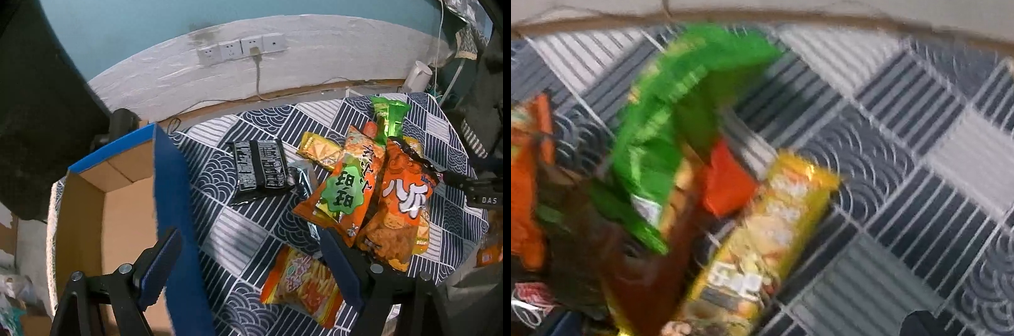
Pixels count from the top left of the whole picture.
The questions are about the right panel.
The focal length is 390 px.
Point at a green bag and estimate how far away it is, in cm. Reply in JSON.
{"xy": [682, 113], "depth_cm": 19.5}
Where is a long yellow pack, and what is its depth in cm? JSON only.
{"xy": [719, 315], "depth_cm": 19.5}
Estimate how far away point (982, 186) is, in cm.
24.4
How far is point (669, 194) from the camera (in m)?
0.202
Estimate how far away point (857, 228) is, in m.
0.247
